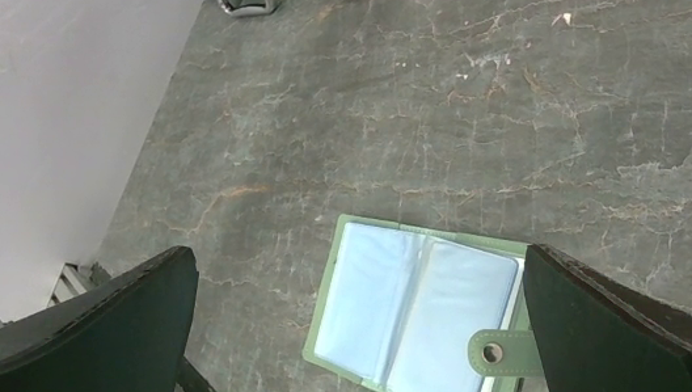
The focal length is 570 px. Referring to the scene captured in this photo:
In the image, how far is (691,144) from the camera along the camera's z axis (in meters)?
0.26

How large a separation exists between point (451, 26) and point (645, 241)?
20.5cm

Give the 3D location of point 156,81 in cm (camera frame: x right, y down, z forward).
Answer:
(-24.9, -15.1, 75.2)

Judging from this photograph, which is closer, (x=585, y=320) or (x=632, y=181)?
(x=585, y=320)

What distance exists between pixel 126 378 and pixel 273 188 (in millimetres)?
384

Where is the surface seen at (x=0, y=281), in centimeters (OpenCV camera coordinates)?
(-42.5, 10.5, 70.7)

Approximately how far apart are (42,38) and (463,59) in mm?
526

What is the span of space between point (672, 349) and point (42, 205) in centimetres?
76.1

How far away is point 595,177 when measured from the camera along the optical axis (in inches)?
11.37

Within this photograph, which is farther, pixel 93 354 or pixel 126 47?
pixel 126 47

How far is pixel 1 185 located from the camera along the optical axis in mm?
680

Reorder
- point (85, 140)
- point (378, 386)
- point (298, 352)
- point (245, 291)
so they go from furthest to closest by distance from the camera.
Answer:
point (85, 140) → point (245, 291) → point (298, 352) → point (378, 386)

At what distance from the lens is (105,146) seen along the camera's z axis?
0.74 meters

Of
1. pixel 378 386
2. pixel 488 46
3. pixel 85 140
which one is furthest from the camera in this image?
pixel 85 140

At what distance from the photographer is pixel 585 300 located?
0.354ft

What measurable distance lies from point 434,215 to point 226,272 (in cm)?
22.1

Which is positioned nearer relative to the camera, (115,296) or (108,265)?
(115,296)

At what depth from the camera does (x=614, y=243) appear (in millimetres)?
272

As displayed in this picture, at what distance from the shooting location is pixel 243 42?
0.61 metres

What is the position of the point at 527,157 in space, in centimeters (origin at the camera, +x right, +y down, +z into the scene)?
(10.4, -2.2, 32.1)

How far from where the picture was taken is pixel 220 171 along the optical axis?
0.56m

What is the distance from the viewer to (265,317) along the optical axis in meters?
0.44

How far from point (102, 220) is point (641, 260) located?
68.0cm
